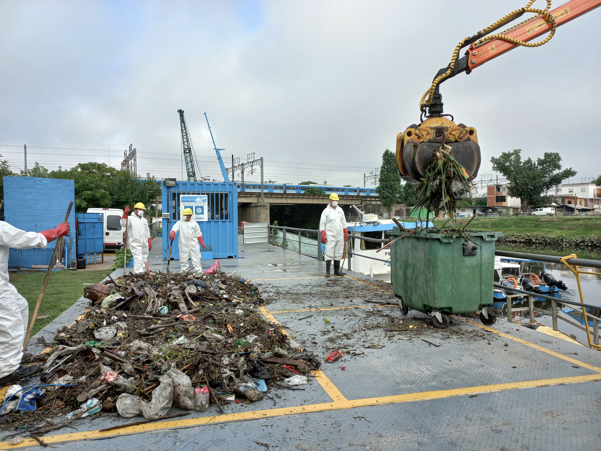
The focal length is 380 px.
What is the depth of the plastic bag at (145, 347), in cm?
367.8
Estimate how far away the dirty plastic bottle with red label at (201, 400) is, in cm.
285.9
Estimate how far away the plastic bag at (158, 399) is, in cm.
281.8
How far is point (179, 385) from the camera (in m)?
2.90
